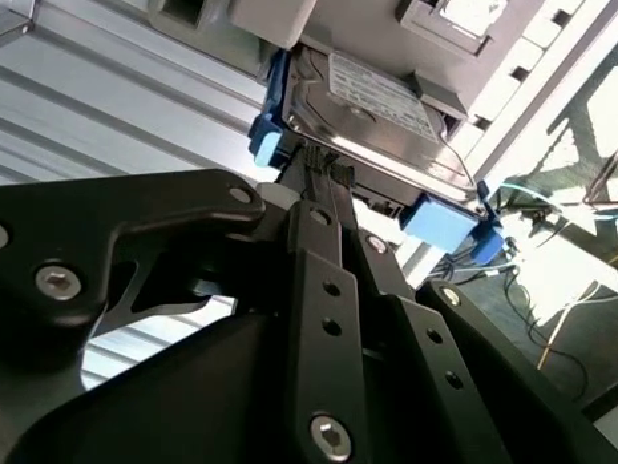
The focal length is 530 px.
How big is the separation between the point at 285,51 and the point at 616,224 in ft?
4.38

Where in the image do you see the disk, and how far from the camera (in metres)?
[375, 115], 0.254 metres

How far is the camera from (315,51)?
29.8 centimetres

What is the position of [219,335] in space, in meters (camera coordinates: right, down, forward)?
(-0.014, 0.016, 0.083)

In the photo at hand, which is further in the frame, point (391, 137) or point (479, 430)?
point (391, 137)

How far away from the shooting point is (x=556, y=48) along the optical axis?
0.34m

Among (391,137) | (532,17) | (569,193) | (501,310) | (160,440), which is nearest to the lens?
(160,440)

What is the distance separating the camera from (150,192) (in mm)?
97

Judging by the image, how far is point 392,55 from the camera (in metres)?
0.34

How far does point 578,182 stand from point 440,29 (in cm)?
115.6

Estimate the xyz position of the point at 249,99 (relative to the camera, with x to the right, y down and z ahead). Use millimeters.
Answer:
(-42, -93, 362)

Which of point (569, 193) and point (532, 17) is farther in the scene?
point (569, 193)

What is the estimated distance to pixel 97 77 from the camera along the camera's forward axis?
354mm

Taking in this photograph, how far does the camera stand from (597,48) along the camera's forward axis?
0.34 m

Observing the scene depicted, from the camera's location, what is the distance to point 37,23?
0.33 m

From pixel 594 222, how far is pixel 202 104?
1.28 m

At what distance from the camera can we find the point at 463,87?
1.140ft

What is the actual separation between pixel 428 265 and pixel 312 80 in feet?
0.75
